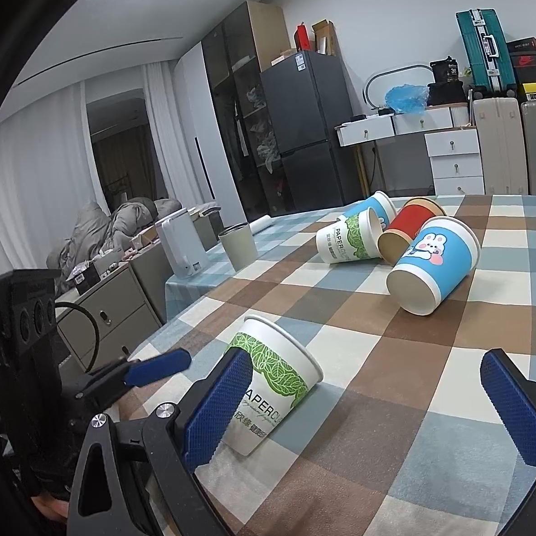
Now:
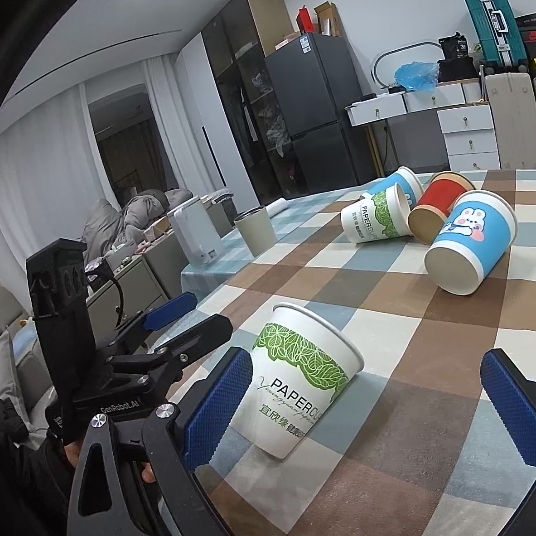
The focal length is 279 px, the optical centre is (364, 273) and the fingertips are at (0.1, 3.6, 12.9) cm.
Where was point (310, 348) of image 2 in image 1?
[274, 357]
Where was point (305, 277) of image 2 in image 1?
[280, 293]
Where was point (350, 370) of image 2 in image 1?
[309, 380]
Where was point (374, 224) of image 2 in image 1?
[346, 245]
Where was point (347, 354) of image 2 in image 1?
[307, 365]
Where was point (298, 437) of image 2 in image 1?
[260, 437]
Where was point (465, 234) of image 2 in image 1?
[425, 258]
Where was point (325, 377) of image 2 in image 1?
[286, 384]
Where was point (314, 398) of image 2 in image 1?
[275, 403]
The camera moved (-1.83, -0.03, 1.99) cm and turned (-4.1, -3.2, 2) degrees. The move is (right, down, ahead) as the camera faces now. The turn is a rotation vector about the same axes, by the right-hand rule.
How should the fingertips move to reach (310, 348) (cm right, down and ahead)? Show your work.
Same point in image 1: (274, 357)
Lens distortion: too large to triangulate
Estimated depth ≈ 16.0 cm
Right of the camera = (x − centre x) × depth / focal length = (310 − 364) × 16.0 / 279 = -3.1 cm
Down from the camera = (y − centre y) × depth / focal length = (348 − 273) × 16.0 / 279 = 4.3 cm
From the fingertips = (right, down, depth) − fingertips = (-3.1, 4.3, 16.0) − (0.1, 3.6, 12.9) = (-3.2, 0.7, 3.1) cm
Between the fingers? no
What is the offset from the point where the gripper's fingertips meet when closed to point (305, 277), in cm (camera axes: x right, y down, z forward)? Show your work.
Same point in image 1: (280, 293)
Lens distortion: small
Without the rotation = (280, 293) rotated by (4.1, 3.2, -2) degrees = (297, 275)
Shift in x = 297 − 305 = -8 px, too small to triangulate
Estimated depth ≈ 36.9 cm
Right of the camera ≈ -8.0 cm
Down from the camera ≈ 0.5 cm
From the fingertips = (right, down, depth) − fingertips = (-8.0, 0.5, 36.9) − (0.1, 3.6, 12.9) = (-8.1, -3.1, 24.0) cm
Between the fingers? no
